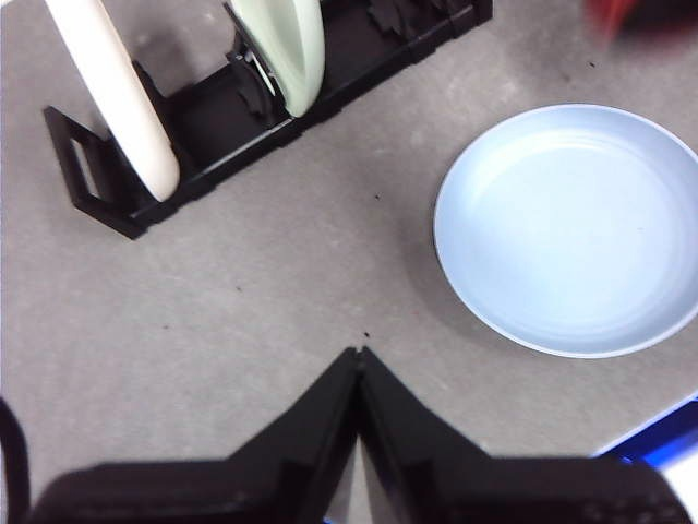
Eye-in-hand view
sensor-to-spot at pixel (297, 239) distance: 440 mm
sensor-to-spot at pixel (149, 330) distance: 443 mm
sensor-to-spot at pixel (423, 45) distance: 461 mm
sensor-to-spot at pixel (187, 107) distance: 513 mm
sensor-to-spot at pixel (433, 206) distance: 420 mm
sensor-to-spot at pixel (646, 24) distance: 429 mm
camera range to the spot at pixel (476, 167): 408 mm
